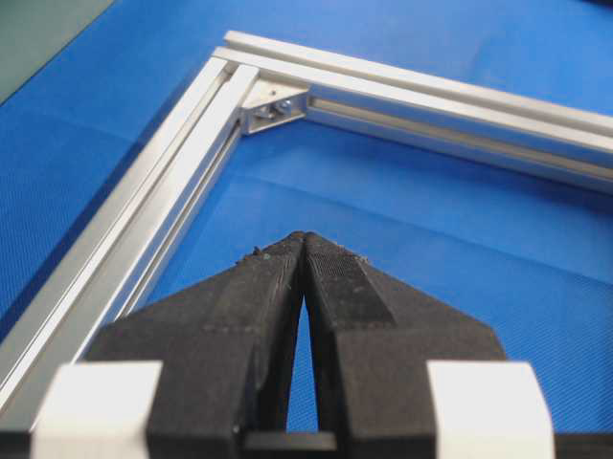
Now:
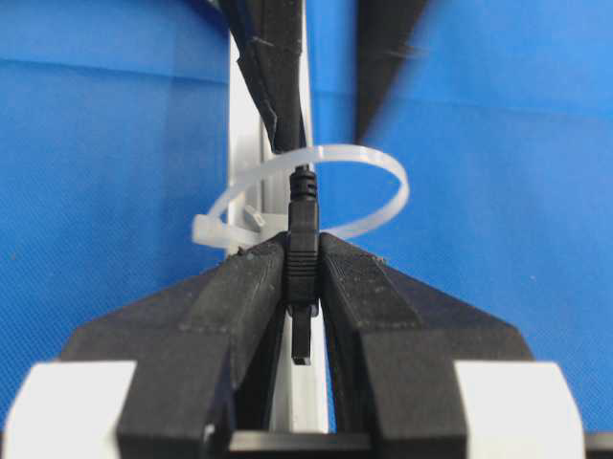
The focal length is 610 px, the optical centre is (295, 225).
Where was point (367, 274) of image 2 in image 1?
on the gripper
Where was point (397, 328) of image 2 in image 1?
on the gripper
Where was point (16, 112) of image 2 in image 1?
[513, 299]
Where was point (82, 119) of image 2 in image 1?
[567, 317]
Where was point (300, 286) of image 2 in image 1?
moved
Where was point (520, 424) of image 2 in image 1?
on the gripper
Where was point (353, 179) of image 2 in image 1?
out of view
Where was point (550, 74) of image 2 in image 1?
out of view
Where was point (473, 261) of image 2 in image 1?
out of view
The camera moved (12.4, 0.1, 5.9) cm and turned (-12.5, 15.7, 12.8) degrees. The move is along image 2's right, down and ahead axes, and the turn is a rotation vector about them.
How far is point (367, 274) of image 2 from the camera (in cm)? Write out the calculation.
In image 1: it moves with the camera, so can't triangulate
Depth by eye ≈ 10.9 cm
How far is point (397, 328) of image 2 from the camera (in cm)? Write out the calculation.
In image 1: it moves with the camera, so can't triangulate
Depth by eye ≈ 7.6 cm
